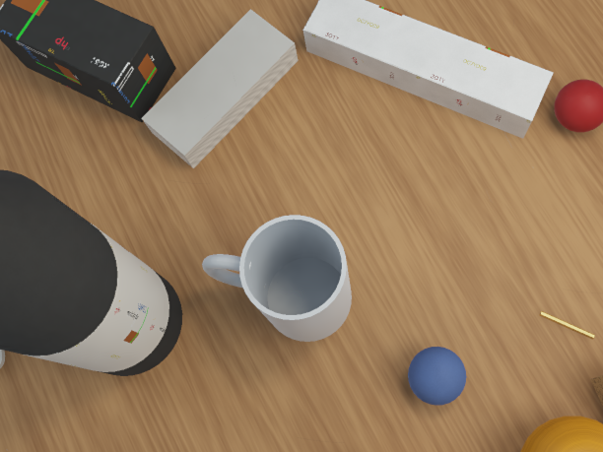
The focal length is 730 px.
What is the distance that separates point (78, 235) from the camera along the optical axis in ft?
1.276

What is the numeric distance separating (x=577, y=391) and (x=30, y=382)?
427mm

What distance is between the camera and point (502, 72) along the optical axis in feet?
1.911

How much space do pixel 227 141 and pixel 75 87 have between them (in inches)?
5.60

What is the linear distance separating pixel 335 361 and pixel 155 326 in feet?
0.468

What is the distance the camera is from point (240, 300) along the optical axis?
590 mm

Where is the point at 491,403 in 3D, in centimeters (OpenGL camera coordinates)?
(14.4, -13.5, -54.9)

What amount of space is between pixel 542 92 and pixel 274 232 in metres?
0.249

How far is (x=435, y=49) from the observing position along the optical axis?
1.948ft

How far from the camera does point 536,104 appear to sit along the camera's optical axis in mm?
572

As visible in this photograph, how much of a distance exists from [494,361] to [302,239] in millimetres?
177

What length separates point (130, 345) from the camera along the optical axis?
49.9 centimetres

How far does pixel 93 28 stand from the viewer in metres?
0.590

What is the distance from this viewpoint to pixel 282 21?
65.7 centimetres

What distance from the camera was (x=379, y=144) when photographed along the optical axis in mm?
615

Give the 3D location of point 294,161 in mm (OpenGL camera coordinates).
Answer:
(-6, 55, -619)

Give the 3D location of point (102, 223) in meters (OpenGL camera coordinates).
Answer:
(-0.167, 0.003, -0.620)
